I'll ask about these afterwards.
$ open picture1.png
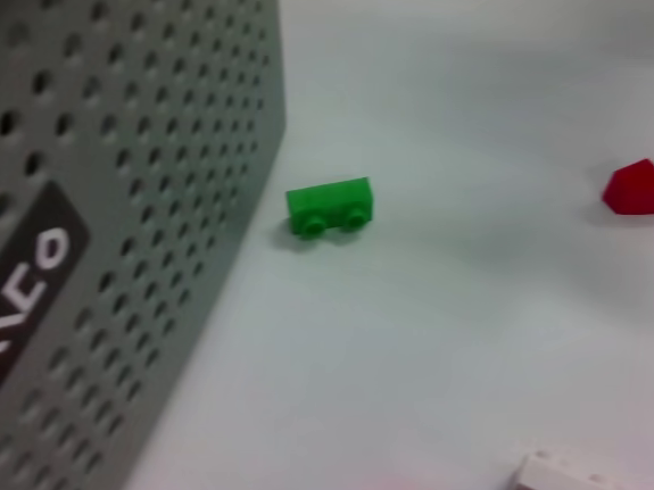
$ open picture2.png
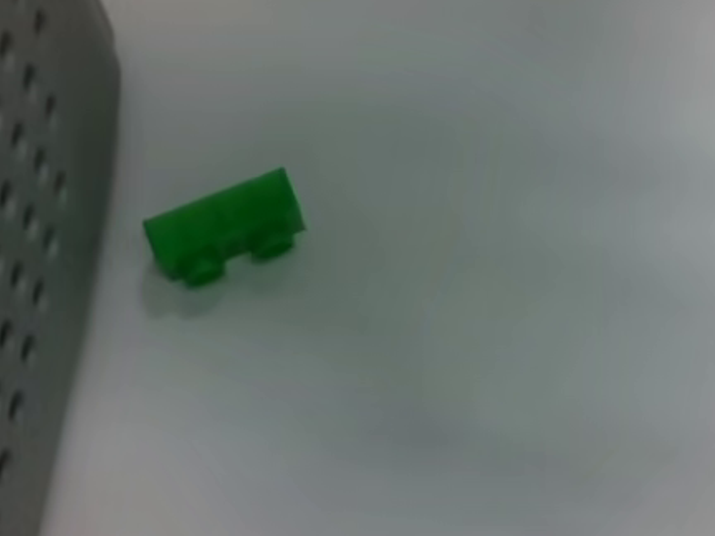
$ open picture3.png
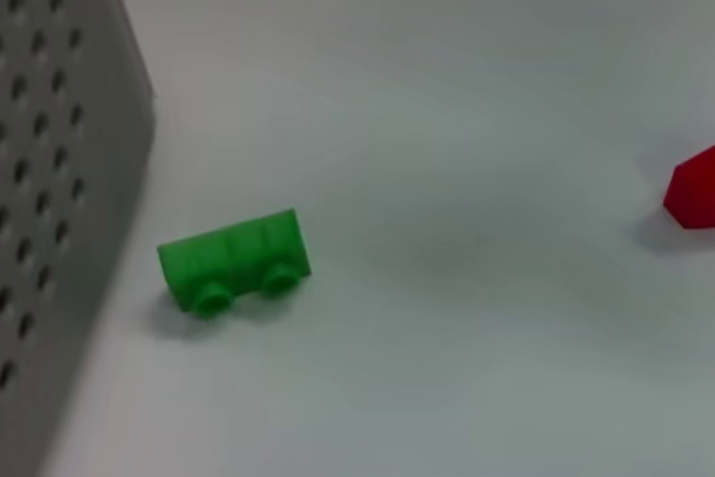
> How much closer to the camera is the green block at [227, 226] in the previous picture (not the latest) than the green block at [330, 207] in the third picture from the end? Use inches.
1.9
